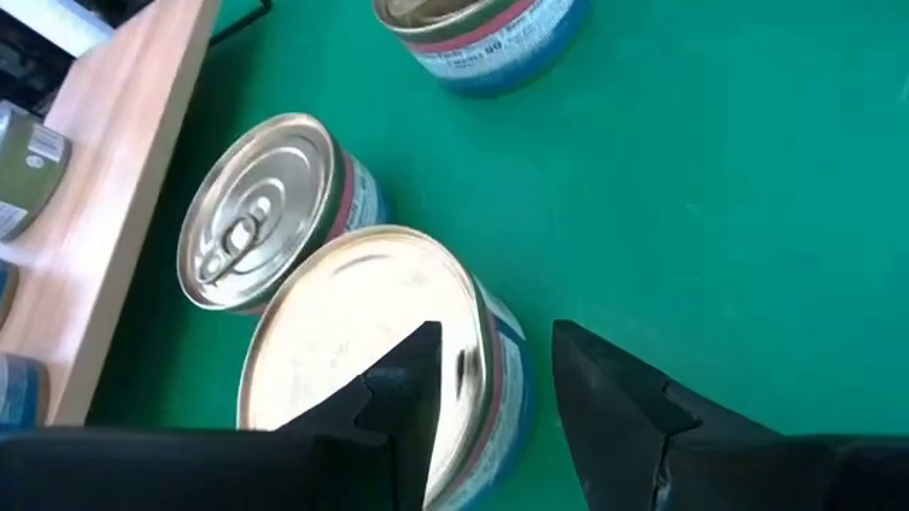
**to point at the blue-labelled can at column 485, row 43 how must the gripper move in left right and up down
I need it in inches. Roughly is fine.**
Left: 0 inches, up: 3 inches.

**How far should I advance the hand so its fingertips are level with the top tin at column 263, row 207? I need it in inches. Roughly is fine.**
Approximately 3 inches.

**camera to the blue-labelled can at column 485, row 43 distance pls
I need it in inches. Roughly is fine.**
Approximately 7 inches.

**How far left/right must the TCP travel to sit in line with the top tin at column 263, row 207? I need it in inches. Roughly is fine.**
Left: 3 inches.

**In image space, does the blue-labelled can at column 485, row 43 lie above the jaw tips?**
Yes.

